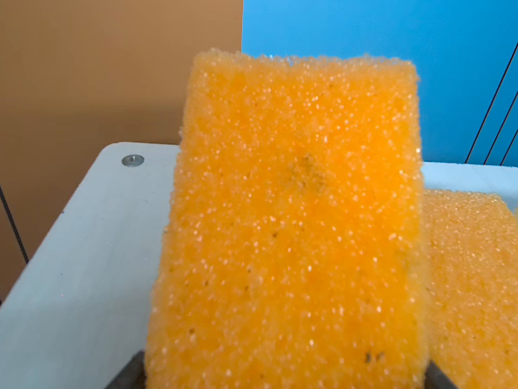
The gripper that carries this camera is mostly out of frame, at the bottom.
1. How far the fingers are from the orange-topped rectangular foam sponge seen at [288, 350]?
The straight-line distance between the gripper tips and the orange-topped rectangular foam sponge seen at [288, 350] is 2.9 centimeters.
